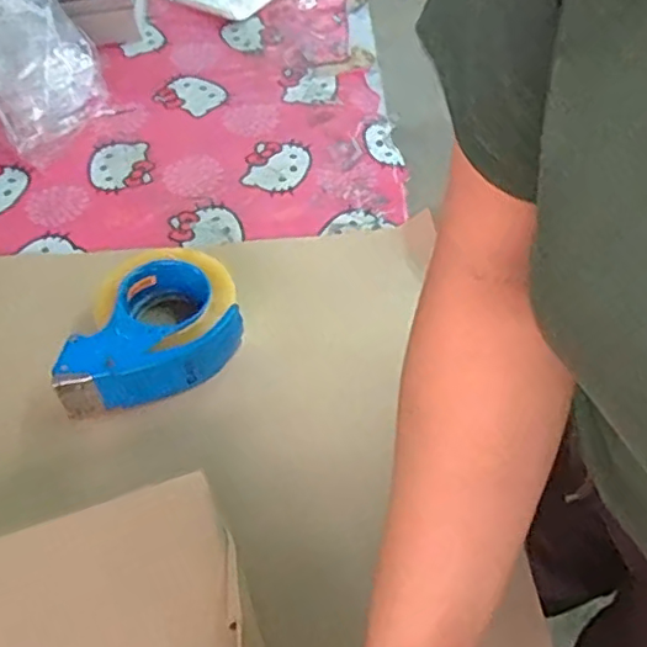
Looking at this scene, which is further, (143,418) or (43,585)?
(143,418)

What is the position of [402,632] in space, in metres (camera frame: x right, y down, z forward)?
(0.040, 0.158, 0.362)

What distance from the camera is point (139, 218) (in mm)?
714

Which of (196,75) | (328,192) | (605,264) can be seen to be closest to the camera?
(605,264)

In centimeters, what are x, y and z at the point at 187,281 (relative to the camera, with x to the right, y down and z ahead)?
(-12.4, -3.8, 61.8)

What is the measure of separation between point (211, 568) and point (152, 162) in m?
0.48

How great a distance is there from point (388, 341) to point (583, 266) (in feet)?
1.30

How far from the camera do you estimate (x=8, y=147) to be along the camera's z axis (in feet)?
2.49

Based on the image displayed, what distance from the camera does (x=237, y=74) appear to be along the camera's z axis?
33.81 inches

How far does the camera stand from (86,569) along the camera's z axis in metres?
0.45

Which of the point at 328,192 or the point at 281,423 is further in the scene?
the point at 328,192

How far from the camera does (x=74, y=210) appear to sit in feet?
2.36

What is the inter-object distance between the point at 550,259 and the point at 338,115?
2.026 ft

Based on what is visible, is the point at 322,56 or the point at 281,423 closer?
the point at 281,423

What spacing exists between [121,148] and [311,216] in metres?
0.24

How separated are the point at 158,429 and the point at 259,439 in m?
0.09

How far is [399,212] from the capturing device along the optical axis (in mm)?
724

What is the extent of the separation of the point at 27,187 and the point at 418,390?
559 millimetres

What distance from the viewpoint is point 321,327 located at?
62.5cm

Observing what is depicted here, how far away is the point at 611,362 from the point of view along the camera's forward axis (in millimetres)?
245

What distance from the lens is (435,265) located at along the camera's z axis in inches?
14.01

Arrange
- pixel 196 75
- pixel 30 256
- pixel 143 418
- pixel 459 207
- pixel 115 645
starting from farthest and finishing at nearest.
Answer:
pixel 196 75 → pixel 30 256 → pixel 143 418 → pixel 115 645 → pixel 459 207

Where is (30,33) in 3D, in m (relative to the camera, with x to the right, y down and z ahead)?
(-0.340, -0.336, 0.763)
